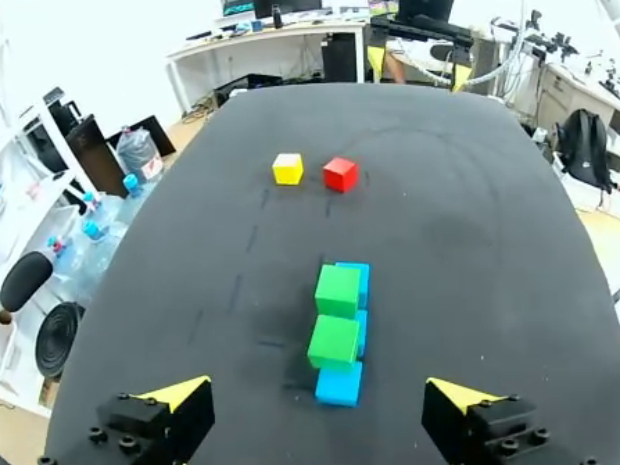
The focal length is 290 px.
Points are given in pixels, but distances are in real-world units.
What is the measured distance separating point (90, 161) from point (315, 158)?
1.614 meters

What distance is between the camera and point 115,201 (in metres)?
1.173

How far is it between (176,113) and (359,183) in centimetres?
286.2

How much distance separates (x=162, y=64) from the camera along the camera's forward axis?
7.186 ft

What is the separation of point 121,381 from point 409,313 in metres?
0.303

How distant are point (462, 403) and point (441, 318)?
191 mm

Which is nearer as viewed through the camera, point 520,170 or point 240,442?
point 240,442

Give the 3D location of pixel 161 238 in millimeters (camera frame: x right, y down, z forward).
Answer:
(-201, 2, 361)

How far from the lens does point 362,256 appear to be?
29.9 cm

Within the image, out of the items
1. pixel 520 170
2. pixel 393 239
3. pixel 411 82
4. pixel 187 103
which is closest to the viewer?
pixel 393 239

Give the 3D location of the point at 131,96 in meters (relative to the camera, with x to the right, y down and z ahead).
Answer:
(-1.504, -1.219, 1.959)

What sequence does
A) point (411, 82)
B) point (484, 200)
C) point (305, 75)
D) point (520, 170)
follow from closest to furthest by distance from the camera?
point (484, 200)
point (520, 170)
point (411, 82)
point (305, 75)

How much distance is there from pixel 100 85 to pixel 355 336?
99.10 inches

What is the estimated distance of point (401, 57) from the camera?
1.866m

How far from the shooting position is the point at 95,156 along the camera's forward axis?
1.362m

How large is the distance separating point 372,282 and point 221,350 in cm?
15.9

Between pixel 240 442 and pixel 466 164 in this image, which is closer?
pixel 240 442

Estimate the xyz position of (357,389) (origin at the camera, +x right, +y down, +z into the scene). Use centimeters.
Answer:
(3.3, 11.0, 18.3)

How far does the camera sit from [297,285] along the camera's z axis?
28.5cm

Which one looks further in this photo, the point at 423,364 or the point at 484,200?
the point at 484,200

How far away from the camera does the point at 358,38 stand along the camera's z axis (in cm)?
189.0

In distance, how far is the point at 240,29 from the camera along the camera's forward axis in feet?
6.887

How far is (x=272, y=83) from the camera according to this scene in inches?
97.94
